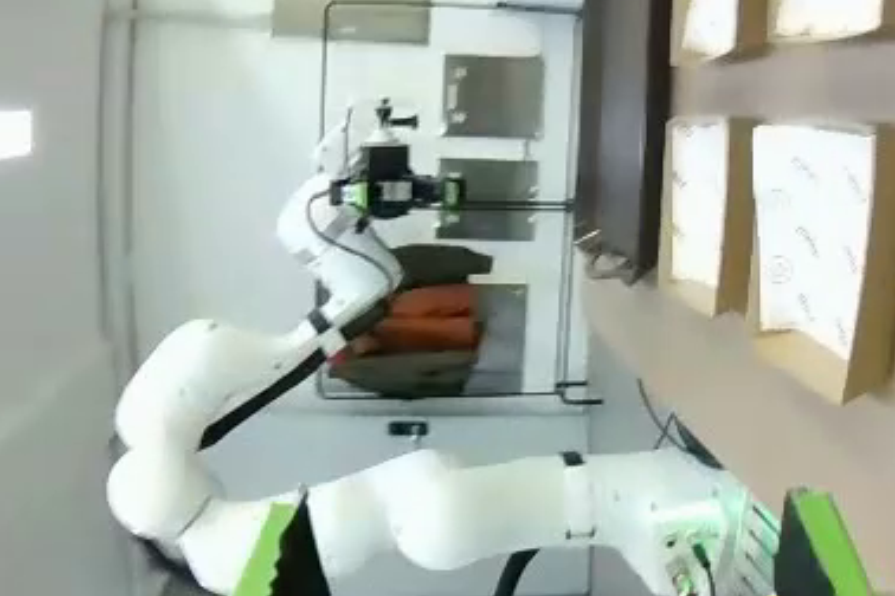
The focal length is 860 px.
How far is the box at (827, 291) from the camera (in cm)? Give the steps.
True size ≈ 14.9 cm
Edge pixels: (823, 393), (834, 126)
Size in the image = √((834 - 823)² + (393 - 126)²) = 267 px
Distance = focal length × true size / size in the image = 860 × 14.9 / 267 = 48.0 cm
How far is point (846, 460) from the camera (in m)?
0.469
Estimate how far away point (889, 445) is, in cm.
42.5
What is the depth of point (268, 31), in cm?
408.2
